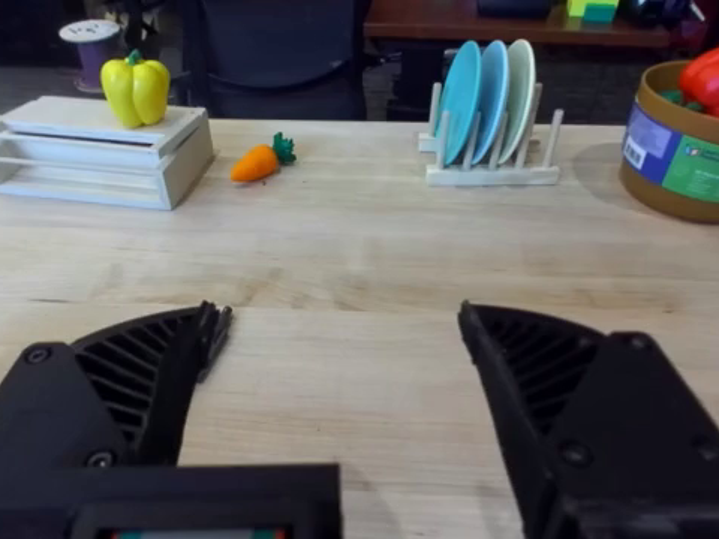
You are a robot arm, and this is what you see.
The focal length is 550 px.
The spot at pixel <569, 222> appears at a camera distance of 498 mm.
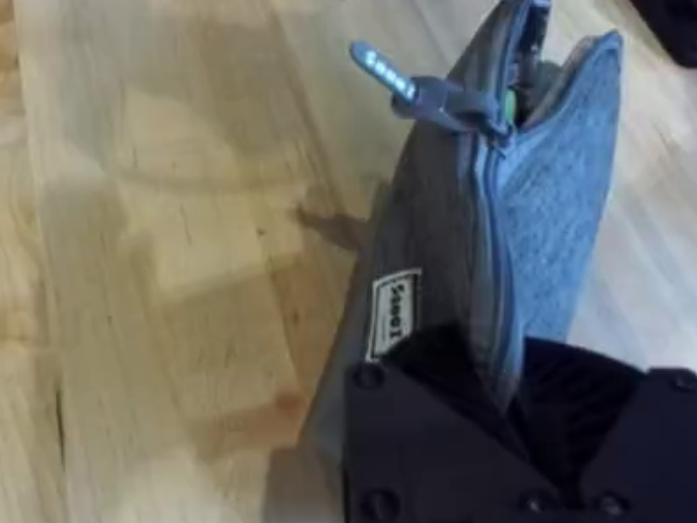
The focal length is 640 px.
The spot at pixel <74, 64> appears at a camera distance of 320 mm.
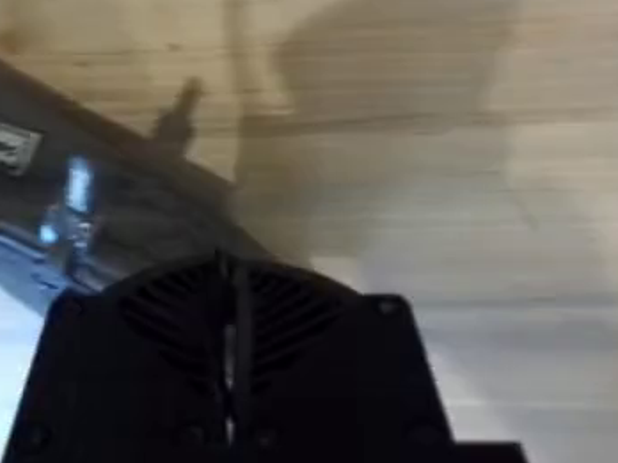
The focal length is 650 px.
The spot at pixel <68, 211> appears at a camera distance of 252 mm.
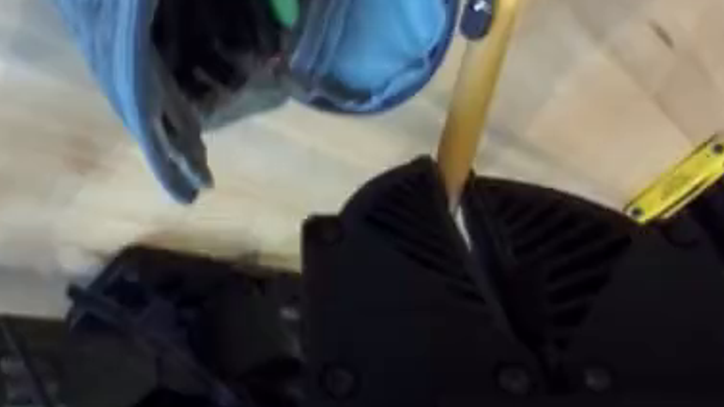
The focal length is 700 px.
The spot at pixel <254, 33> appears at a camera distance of 257 mm.
